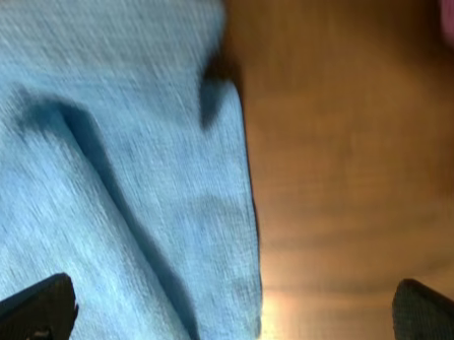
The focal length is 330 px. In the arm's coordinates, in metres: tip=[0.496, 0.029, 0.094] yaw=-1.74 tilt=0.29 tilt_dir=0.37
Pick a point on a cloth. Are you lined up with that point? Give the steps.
Cloth: at (92, 135)
Spot straight below the gripper: (258, 210)
Offset right in the image ~ -0.102 m
Offset up in the image ~ 0.042 m
Image right, in the arm's axes = (cos(yaw), sin(yaw)) = (cos(-1.74), sin(-1.74)) = (-0.168, -0.986)
Image up, in the arm's axes = (-sin(yaw), cos(yaw)) = (0.986, -0.168)
Move = offset right * image right + offset up * image up = -0.102 * (-0.168, -0.986) + 0.042 * (0.986, -0.168) = (0.059, 0.094) m
Goal = tip + move = (0.496, 0.029) + (0.059, 0.094) = (0.555, 0.123) m
Distance to move = sqrt(0.059**2 + 0.094**2) = 0.111 m
Lined up (within 0.02 m)? 0.111 >= 0.02, so no
